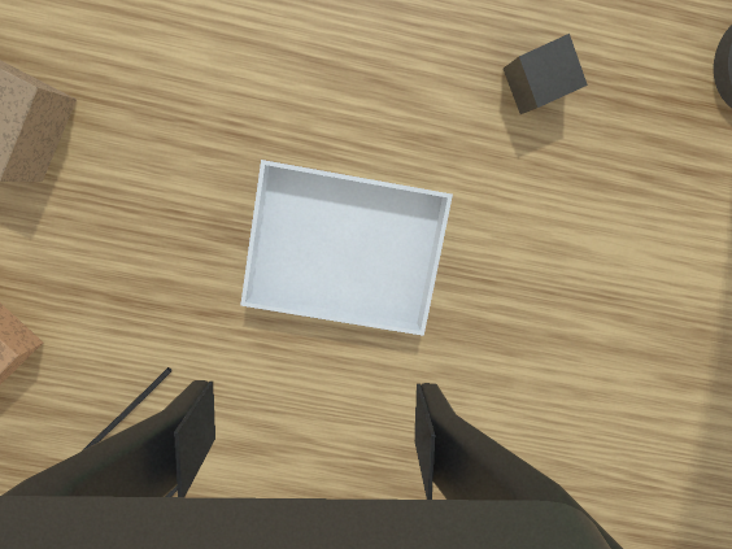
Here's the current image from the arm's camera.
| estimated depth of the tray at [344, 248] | 17 in. |
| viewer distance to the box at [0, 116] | 14 in. |
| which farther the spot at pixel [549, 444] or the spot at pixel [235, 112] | The spot at pixel [549, 444]. |
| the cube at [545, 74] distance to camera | 15 in. |
